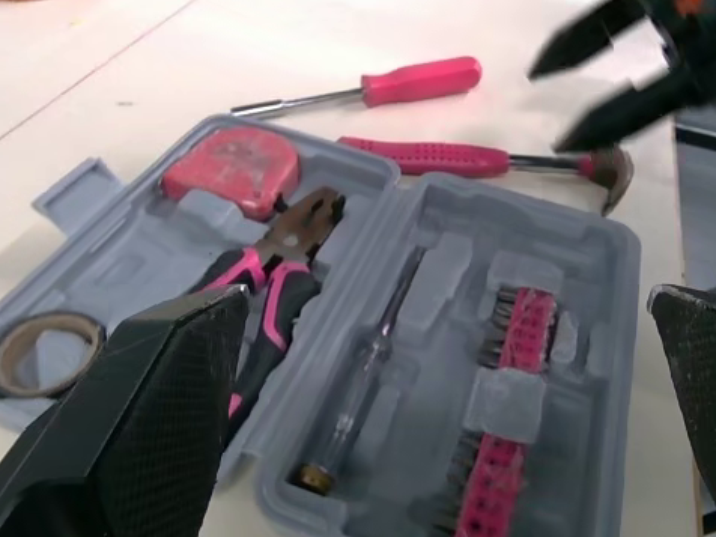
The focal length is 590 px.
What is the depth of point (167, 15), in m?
0.483
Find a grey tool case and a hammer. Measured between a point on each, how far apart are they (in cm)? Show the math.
Grey tool case: pixel (137, 245), depth ~ 27.5 cm
Hammer: pixel (609, 169), depth ~ 36.0 cm
Gap in the image plane ~ 25.6 cm
Depth gap = 36.0 - 27.5 = 8.5 cm
Distance = sqrt(gap in the image plane**2 + depth gap**2) = sqrt(25.6**2 + 8.5**2) = 27.0 cm
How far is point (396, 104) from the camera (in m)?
0.399
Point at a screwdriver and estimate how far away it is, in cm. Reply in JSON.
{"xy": [442, 78], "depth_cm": 40.1}
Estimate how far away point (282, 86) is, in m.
0.408
